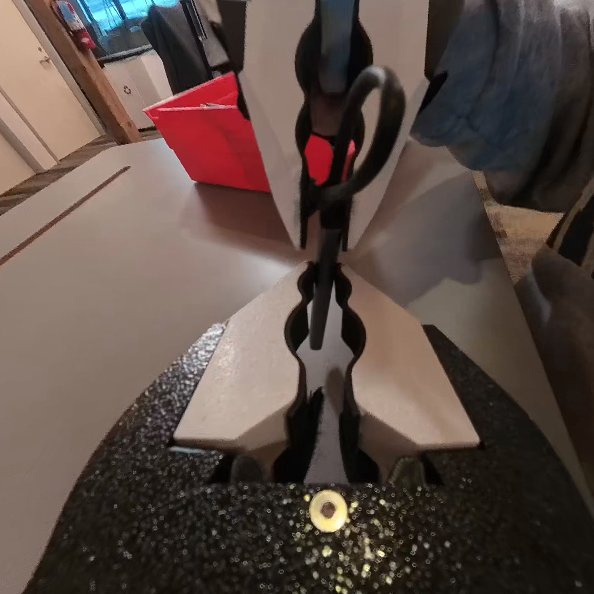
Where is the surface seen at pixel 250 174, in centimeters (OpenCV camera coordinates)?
(-5.3, -15.3, 39.1)

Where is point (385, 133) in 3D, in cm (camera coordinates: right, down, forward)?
(2.2, -3.9, 7.2)

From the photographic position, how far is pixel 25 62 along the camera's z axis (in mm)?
3800

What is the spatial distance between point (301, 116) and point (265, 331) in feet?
0.253

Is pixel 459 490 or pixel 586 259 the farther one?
pixel 586 259

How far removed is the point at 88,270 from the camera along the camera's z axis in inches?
14.75

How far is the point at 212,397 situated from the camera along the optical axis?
7.5 cm

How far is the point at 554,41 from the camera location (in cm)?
18.7

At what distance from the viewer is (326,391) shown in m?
0.188

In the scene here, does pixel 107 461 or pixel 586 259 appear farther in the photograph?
pixel 586 259

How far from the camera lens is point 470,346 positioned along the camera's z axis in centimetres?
18.1

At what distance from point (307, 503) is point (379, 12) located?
14.9 cm

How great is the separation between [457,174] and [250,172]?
0.795 ft

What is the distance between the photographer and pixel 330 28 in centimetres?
13.3

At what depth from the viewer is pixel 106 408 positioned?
0.225 metres

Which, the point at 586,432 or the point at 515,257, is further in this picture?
the point at 515,257

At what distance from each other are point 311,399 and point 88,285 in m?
0.288

